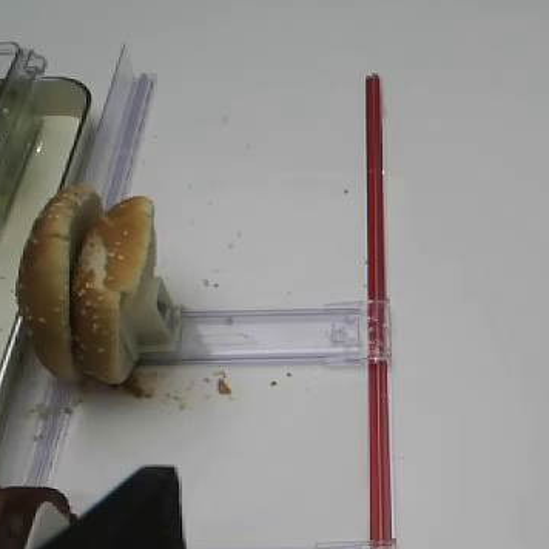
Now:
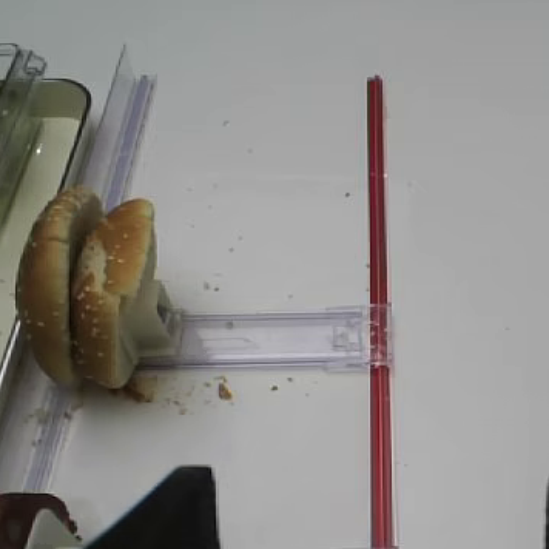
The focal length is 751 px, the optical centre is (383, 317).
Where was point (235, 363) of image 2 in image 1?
[234, 358]
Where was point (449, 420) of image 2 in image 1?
[446, 414]
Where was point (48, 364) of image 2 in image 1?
[49, 360]
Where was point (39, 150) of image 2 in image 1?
[39, 148]
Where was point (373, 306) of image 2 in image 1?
[372, 302]
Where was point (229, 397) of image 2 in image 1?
[228, 392]
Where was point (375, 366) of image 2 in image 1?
[374, 361]
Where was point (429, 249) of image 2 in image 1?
[427, 245]
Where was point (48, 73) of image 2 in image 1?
[48, 71]
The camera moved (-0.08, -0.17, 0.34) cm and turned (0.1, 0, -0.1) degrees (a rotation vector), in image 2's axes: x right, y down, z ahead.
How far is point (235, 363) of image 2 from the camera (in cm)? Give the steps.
Same point in image 1: (234, 358)
Lens distortion: small
With the camera's turn undone = (234, 358) rotated by (-0.1, 0, 0.1) degrees = (234, 359)
Shift in y = 359 − 363 = -4 px, too small to triangulate
Depth ≈ 39.9 cm
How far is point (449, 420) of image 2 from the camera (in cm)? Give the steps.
Same point in image 1: (446, 414)
Lens distortion: small
With the camera's turn undone = (446, 414) rotated by (-0.1, 0, 0.1) degrees = (446, 415)
Shift in y = 415 − 420 = -5 px, too small to triangulate
Depth ≈ 37.8 cm
